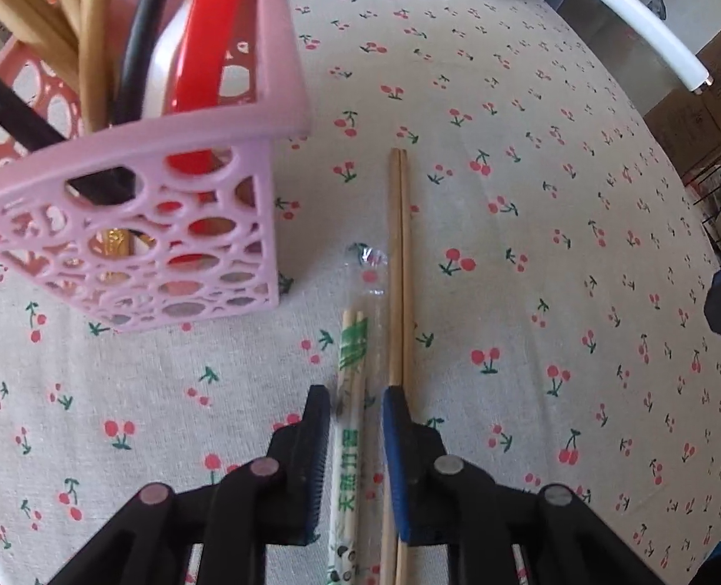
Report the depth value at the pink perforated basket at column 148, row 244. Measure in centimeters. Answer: About 7.1 cm.
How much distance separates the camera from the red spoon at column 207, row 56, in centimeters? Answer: 5.8 cm from the camera.
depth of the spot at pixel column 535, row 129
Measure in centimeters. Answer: It's roughly 20.6 cm from the lens.
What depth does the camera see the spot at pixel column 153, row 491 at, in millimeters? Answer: Close to 63 mm.
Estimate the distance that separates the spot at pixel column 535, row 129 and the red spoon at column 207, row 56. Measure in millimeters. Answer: The distance is about 218 mm.
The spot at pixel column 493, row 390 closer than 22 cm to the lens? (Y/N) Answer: Y
